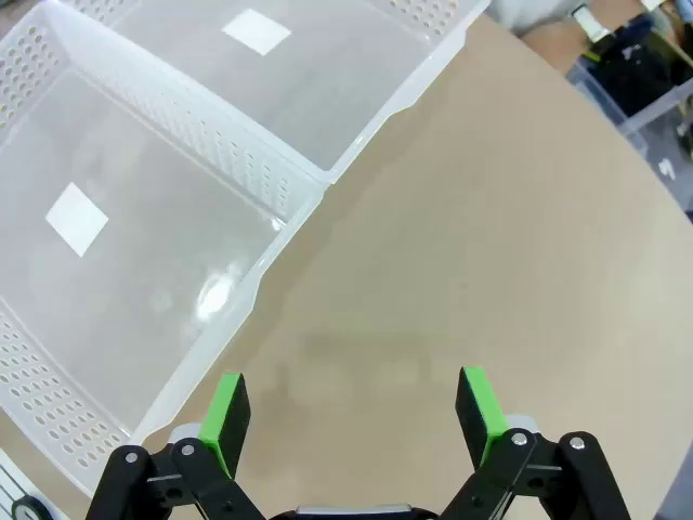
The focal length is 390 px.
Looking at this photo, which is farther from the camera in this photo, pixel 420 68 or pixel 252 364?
pixel 252 364

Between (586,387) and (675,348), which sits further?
(675,348)

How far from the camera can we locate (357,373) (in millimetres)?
260

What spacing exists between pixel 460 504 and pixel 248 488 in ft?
0.70

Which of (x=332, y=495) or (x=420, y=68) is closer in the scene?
(x=420, y=68)

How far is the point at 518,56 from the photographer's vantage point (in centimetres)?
32.4

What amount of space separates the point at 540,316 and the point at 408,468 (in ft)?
0.51

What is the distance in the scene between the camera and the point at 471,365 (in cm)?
27.3

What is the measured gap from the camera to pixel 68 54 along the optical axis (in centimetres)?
23.9

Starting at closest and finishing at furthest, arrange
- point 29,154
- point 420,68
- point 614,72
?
point 420,68 → point 29,154 → point 614,72

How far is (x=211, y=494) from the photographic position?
0.08 m

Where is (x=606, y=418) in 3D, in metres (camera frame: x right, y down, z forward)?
(0.236, 0.138, 0.285)

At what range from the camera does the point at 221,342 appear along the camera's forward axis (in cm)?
18.1

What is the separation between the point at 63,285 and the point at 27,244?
0.05 metres

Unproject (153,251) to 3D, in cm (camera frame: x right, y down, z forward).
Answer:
(-13.3, -1.1, 24.8)

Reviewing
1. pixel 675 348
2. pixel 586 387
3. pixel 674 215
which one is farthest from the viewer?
pixel 674 215

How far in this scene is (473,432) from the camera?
0.11 meters

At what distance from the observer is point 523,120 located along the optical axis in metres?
0.31

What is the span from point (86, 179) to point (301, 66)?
189 mm

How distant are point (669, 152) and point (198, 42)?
232.3 cm

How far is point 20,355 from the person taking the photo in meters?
0.20

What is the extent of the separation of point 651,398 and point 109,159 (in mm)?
531

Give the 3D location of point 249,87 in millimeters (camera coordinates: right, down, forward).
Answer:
(-75, -138, 275)
